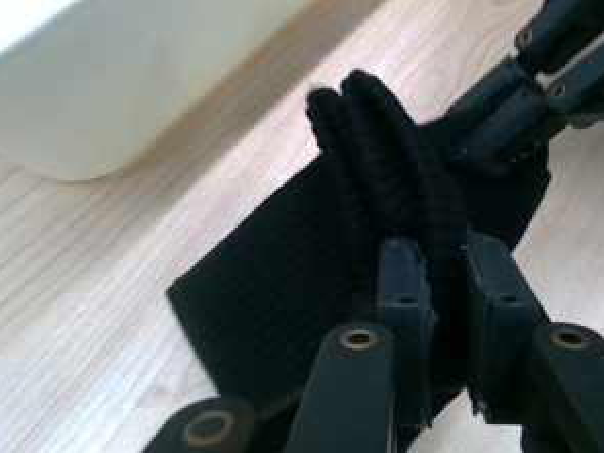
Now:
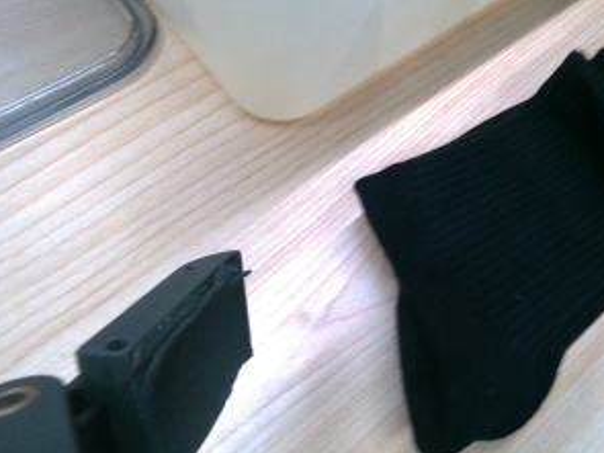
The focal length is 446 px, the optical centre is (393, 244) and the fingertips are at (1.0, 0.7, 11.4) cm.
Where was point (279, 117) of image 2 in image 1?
[86, 178]
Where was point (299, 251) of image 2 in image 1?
[142, 321]
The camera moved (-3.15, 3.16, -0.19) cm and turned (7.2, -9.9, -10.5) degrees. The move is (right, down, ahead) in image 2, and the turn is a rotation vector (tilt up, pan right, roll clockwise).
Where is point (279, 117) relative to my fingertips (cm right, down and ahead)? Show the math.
In image 1: (86, 178)
Lens distortion: small
Corrected for the turn = (86, 178) rotated by (-7.2, 9.9, 10.5) degrees = (202, 195)
Shift in y = 195 - 117 = 78 px
Pixels from centre = 195 - 244 = -49 px
Depth = (focal length × move down - pixels from centre × move ahead) / shift = (446 × 3.16 - (-49) × (-0.19)) / 78 = (1409.36 - 9.31) / 78 = 1400.05 / 78 = 17.9 cm
Right of the camera = (x - centre x) × depth / focal length = (279 - 393) × 17.9 / 446 = -4.6 cm
Down from the camera = (y - centre y) × depth / focal length = (117 - 244) × 17.9 / 446 = -5.1 cm
Offset = (right, down, depth) - fingertips = (-4.6, -5.1, 17.9) - (1.0, 0.7, 11.4) = (-5.6, -5.8, 6.5) cm
Is that point where the fingertips would close? no
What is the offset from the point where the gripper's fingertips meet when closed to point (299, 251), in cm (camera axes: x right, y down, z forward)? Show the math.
In image 1: (142, 321)
Lens distortion: small
Corrected for the turn = (142, 321) rotated by (-7.2, 9.9, 10.5) degrees = (217, 333)
Shift in x = 217 - 299 = -82 px
Pixels from centre = 217 - 393 = -176 px
Depth = (focal length × move right - pixels from centre × move ahead) / shift = (446 × (-3.15) - (-176) × (-0.19)) / (-82) = (-1404.9 - 33.44) / (-82) = -1438.34 / (-82) = 17.5 cm
Right of the camera = (x - centre x) × depth / focal length = (299 - 393) × 17.5 / 446 = -3.7 cm
Down from the camera = (y - centre y) × depth / focal length = (251 - 244) × 17.5 / 446 = 0.3 cm
Offset = (right, down, depth) - fingertips = (-3.7, 0.3, 17.5) - (1.0, 0.7, 11.4) = (-4.7, -0.4, 6.1) cm
Is that point where the fingertips would close? no
